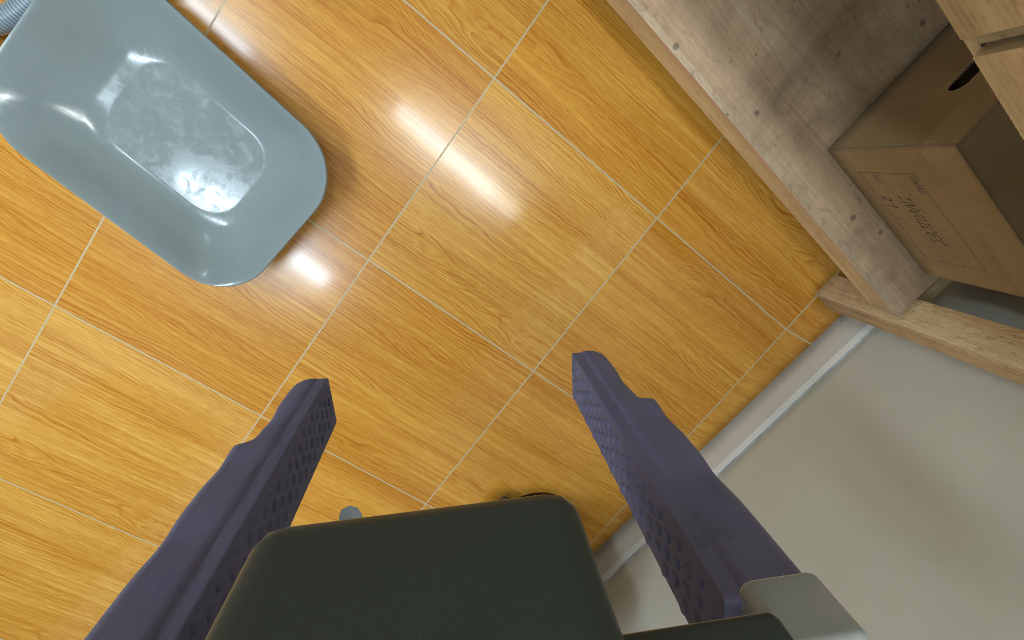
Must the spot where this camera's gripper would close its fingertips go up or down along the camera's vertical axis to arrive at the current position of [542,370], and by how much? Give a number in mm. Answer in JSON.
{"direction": "down", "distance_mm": 110}

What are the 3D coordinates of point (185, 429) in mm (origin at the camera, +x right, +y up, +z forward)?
(-820, -275, 1220)

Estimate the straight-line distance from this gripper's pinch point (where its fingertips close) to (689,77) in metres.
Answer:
0.92

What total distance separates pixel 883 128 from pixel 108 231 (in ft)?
5.08

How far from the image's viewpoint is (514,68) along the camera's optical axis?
3.454 feet

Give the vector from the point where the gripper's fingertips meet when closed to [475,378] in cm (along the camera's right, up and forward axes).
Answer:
(-7.6, -13.0, 110.2)

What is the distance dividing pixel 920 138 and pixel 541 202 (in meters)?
0.69

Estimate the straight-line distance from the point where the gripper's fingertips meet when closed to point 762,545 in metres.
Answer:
0.11

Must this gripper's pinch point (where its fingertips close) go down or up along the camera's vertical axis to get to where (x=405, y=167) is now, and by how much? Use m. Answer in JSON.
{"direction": "up", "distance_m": 0.365}

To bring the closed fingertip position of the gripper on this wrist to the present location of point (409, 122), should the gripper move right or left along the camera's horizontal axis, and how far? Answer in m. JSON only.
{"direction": "left", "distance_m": 0.205}

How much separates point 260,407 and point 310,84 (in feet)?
2.54

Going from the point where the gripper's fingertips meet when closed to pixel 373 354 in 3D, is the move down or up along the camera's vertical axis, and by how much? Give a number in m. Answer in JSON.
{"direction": "down", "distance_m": 0.063}

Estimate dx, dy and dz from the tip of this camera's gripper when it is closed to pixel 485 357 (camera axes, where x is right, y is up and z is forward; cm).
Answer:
(-4.9, -7.4, 108.7)

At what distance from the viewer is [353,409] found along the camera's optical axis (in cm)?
125.5

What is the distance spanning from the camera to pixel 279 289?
3.742 ft

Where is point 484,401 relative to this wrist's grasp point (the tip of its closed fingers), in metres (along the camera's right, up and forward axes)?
(-0.054, -0.194, 1.125)

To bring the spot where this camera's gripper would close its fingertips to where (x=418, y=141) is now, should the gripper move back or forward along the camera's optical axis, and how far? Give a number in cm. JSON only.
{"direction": "forward", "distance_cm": 91.0}

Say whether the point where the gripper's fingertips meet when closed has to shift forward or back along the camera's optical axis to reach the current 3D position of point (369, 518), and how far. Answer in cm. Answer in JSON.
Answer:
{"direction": "back", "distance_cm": 11.9}

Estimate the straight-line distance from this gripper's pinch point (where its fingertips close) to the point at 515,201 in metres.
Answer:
1.02

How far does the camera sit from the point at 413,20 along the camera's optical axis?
3.293 feet
